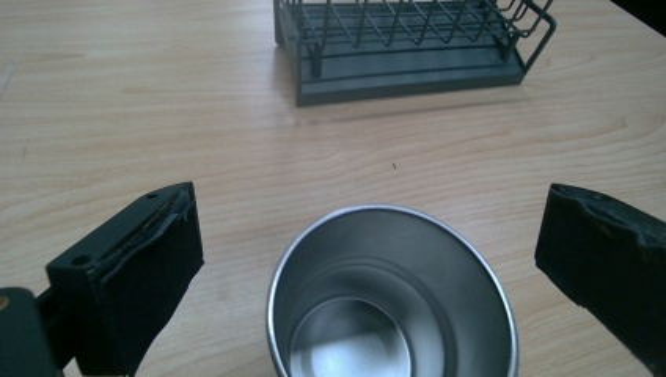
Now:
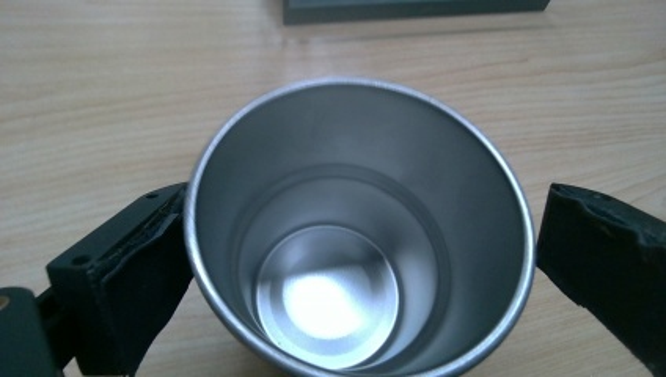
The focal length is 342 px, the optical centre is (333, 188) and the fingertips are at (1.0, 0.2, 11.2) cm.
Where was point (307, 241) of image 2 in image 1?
[330, 312]
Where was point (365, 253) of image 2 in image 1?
[379, 322]
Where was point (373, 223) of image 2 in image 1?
[385, 295]
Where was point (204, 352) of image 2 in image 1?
out of view
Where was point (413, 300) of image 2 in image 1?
[424, 365]
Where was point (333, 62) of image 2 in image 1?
[341, 141]
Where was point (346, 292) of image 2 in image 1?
[365, 358]
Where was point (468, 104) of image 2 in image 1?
[461, 177]
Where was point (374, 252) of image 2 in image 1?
[387, 320]
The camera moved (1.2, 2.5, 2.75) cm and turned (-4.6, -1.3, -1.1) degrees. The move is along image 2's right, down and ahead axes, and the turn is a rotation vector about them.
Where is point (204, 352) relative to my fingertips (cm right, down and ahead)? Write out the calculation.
In image 1: out of view, so can't triangulate
Depth ~ 13.3 cm
Right of the camera = (x - centre x) * depth / focal length = (204 - 333) * 13.3 / 342 = -5.0 cm
Down from the camera = (y - centre y) * depth / focal length = (352 - 188) * 13.3 / 342 = 6.4 cm
Offset = (right, down, depth) - fingertips = (-5.0, 6.4, 13.3) - (1.0, 0.2, 11.2) = (-6.0, 6.2, 2.1) cm
Between the fingers? no
